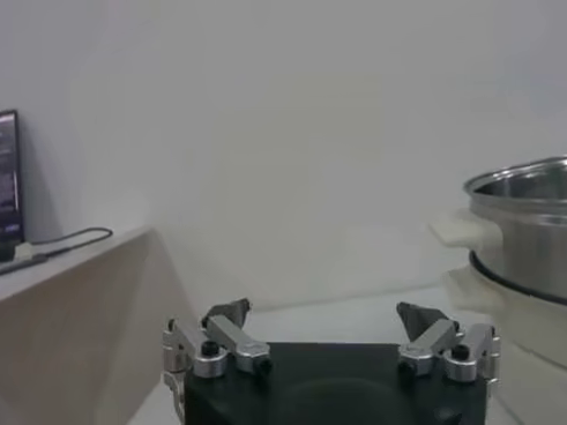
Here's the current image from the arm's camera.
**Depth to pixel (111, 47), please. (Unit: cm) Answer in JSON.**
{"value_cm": 69.5}

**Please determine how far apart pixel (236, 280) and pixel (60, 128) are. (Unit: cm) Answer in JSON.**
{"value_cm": 43.1}

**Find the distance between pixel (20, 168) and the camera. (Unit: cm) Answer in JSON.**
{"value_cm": 73.3}

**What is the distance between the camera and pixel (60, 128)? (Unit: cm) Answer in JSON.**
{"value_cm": 73.4}

